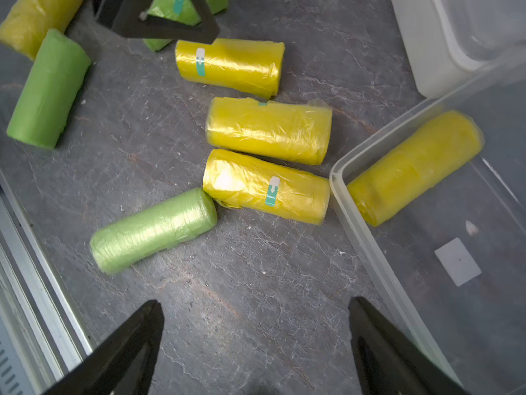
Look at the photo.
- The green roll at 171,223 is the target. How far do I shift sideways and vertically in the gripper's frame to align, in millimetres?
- 92 millimetres to the left / 50 millimetres down.
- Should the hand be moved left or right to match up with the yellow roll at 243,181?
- Left.
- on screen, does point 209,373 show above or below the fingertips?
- Below.
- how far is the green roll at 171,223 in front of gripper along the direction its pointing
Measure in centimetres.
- Around 14.0 centimetres.
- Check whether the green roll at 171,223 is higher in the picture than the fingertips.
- Yes.
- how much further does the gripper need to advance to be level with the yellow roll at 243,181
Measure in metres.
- Around 0.156 metres.
